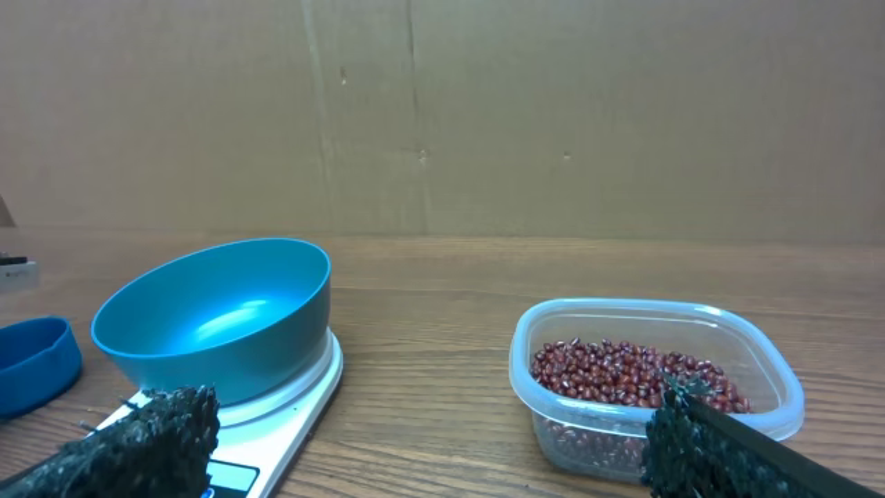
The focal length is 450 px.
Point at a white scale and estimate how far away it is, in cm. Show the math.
Position in the image: (268, 422)
Edge pixels: (248, 401), (308, 440)
Size in the image = √((308 - 248)² + (440 - 401)²) = 72 px
Real size ≈ 5.0 cm
Depth = focal length × real size / size in the image = 450 × 5.0 / 72 = 31.2 cm
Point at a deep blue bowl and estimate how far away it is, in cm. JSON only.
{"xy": [216, 320], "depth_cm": 40.2}
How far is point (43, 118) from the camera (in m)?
0.73
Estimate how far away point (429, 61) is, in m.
0.57
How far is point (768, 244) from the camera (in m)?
0.56
